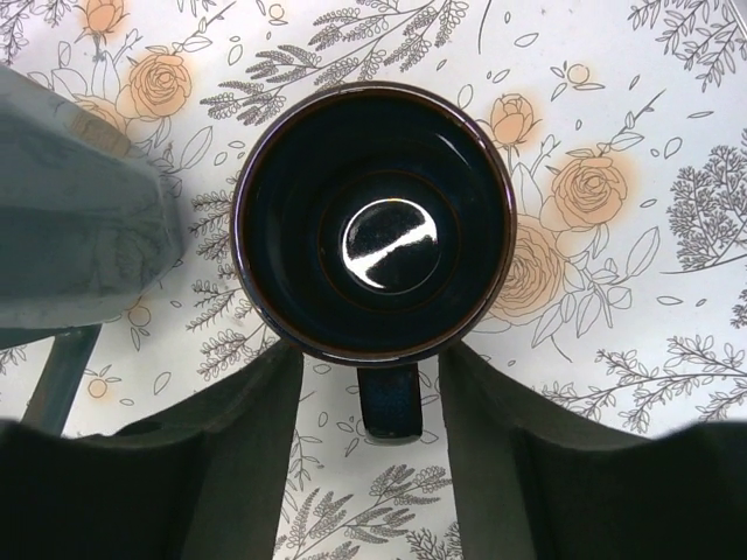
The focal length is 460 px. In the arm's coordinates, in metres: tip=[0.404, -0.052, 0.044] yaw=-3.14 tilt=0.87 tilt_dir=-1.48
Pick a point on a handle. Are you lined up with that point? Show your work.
Handle: at (390, 390)
Going straight down, the gripper lands at: (369, 344)
Error right in the image ≈ 0.010 m
Error up in the image ≈ -0.005 m
Image right, in the arm's axes = (cos(yaw), sin(yaw)) = (cos(-3.14), sin(-3.14)) = (-1.000, -0.002)
Image up, in the arm's axes = (-sin(yaw), cos(yaw)) = (0.002, -1.000)
Move = error right × image right + error up × image up = 0.010 × (-1.000, -0.002) + (-0.005) × (0.002, -1.000) = (-0.010, 0.005) m
Goal = tip + move = (0.404, -0.052) + (-0.010, 0.005) = (0.394, -0.047) m
Distance to move = √((-0.010)² + 0.005²) = 0.011 m
Lined up (within 0.02 m)? 0.011 < 0.02, so yes
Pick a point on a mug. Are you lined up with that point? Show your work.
Mug: at (375, 210)
Going straight down, the gripper lands at: (369, 344)
Error right in the image ≈ 0.001 m
Error up in the image ≈ 0.045 m
Image right, in the arm's axes = (cos(yaw), sin(yaw)) = (cos(-3.14), sin(-3.14)) = (-1.000, -0.002)
Image up, in the arm's axes = (-sin(yaw), cos(yaw)) = (0.002, -1.000)
Move = error right × image right + error up × image up = 0.001 × (-1.000, -0.002) + 0.045 × (0.002, -1.000) = (-0.001, -0.045) m
Goal = tip + move = (0.404, -0.052) + (-0.001, -0.045) = (0.403, -0.097) m
Distance to move = √((-0.001)² + (-0.045)²) = 0.045 m
Lined up (within 0.02 m)? 0.045 ≥ 0.02, so no
